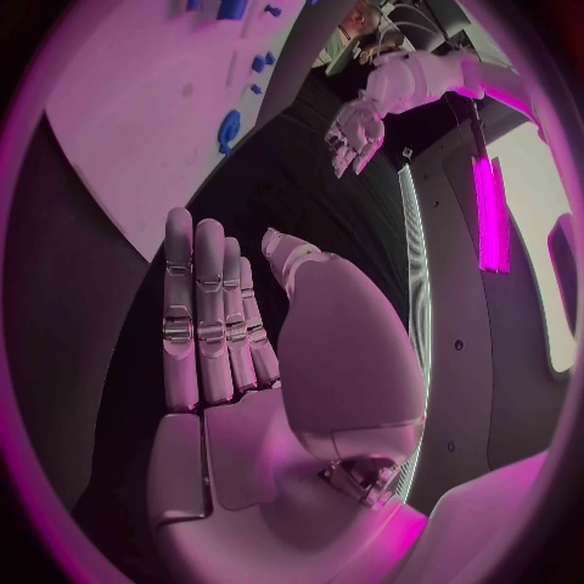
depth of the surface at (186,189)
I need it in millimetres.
The distance from the camera to the surface at (186,189) is 251 mm.
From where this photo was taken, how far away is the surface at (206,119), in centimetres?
The surface at (206,119) is at a depth of 17.6 cm.
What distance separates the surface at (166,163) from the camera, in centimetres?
The depth of the surface at (166,163) is 15.5 cm.
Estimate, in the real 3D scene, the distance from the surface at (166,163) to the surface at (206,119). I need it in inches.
Going straight from the surface at (166,163) to the surface at (206,119) covers 3.3 in.
